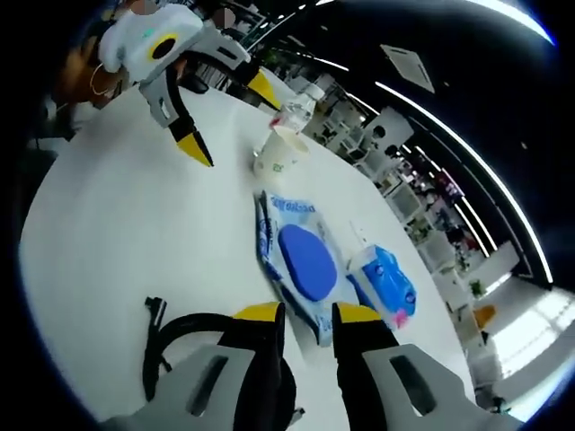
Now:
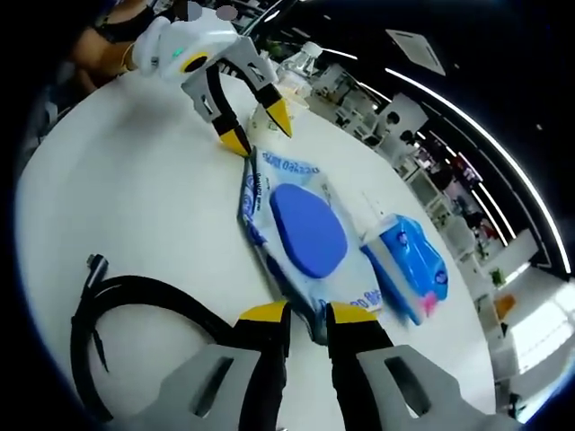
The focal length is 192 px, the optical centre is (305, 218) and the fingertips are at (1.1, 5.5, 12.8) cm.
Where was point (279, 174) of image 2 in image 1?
[284, 215]
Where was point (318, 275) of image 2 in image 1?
[317, 298]
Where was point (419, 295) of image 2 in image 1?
[391, 312]
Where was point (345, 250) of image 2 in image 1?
[335, 279]
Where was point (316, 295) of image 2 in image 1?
[318, 314]
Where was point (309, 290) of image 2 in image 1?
[313, 310]
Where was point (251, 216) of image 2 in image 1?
[267, 256]
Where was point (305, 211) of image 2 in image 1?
[306, 248]
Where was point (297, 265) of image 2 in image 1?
[302, 292]
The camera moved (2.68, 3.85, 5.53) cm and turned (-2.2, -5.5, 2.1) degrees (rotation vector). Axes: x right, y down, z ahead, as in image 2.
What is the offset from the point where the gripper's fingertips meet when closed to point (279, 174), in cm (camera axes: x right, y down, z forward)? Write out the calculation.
In image 1: (284, 215)
Lens distortion: small
Without the rotation = (284, 215) rotated by (2.2, 5.5, -2.1) degrees = (302, 208)
Disparity in y = 208 − 174 = 34 px
Pixels from centre = 208 − 218 = -10 px
Depth = (focal length × move down − pixels from centre × move ahead) ÷ disparity = (192 × 3.85 − (-10) × 5.53) ÷ 34 = (739.2 − (-55.3)) ÷ 34 = 794.5 ÷ 34 = 23.4 cm
Right of the camera = (x − centre x) × depth ÷ focal length = (279 − 305) × 23.4 ÷ 192 = -3.2 cm
Down from the camera = (y − centre y) × depth ÷ focal length = (174 − 218) × 23.4 ÷ 192 = -5.4 cm
From the fingertips = (right, down, depth) − fingertips = (-3.2, -5.4, 23.4) − (1.1, 5.5, 12.8) = (-4.3, -10.9, 10.6) cm
If I closed now, would that point be between the fingertips? no
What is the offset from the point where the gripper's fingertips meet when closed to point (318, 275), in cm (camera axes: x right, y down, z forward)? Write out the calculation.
In image 1: (317, 298)
Lens distortion: small
Without the rotation = (317, 298) rotated by (2.2, 5.5, -2.1) degrees = (338, 289)
Disparity in x = 338 − 318 = 20 px
Pixels from centre = 338 − 305 = 33 px
Depth = (focal length × move right − pixels from centre × move ahead) ÷ disparity = (192 × 2.68 − 33 × 5.53) ÷ 20 = (514.56 − 182.49) ÷ 20 = 332.07 ÷ 20 = 16.6 cm
Right of the camera = (x − centre x) × depth ÷ focal length = (318 − 305) × 16.6 ÷ 192 = 1.1 cm
Down from the camera = (y − centre y) × depth ÷ focal length = (275 − 218) × 16.6 ÷ 192 = 4.9 cm
From the fingertips = (right, down, depth) − fingertips = (1.1, 4.9, 16.6) − (1.1, 5.5, 12.8) = (0.0, -0.6, 3.8) cm
If I closed now, would that point be between the fingertips? no
